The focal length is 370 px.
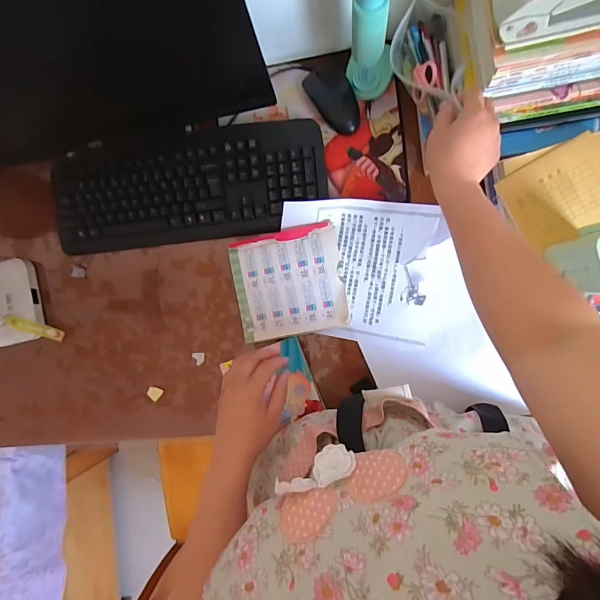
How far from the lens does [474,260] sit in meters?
0.369

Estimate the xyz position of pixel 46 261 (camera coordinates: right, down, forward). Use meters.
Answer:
(-0.445, -0.067, 0.642)

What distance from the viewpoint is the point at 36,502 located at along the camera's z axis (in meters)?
1.095

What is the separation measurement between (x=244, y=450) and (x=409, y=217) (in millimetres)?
379

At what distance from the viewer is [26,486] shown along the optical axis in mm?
1062

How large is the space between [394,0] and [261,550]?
61.6 centimetres

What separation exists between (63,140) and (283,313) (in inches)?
25.86

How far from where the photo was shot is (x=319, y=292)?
550mm

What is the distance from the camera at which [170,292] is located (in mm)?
605

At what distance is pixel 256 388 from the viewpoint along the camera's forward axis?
1.379ft

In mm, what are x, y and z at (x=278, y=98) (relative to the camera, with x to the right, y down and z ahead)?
(-34, -317, 575)

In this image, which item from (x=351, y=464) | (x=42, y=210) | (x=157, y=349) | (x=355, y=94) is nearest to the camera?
(x=351, y=464)

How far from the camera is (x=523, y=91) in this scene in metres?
0.453

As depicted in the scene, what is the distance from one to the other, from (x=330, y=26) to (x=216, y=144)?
231 millimetres

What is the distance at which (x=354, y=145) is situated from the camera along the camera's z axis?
1.845 feet

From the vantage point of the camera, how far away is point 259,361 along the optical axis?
1.462 ft

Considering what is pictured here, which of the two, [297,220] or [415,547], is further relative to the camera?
[297,220]

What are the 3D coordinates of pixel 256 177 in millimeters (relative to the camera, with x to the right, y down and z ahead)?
(-65, -185, 553)

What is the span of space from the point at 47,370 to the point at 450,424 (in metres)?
0.647

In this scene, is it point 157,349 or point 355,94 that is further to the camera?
point 157,349

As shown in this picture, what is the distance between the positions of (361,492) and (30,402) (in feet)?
2.156

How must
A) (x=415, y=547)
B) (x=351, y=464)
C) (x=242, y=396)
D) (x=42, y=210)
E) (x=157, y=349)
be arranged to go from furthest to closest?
(x=42, y=210), (x=157, y=349), (x=242, y=396), (x=351, y=464), (x=415, y=547)

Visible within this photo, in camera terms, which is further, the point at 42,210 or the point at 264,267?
the point at 42,210
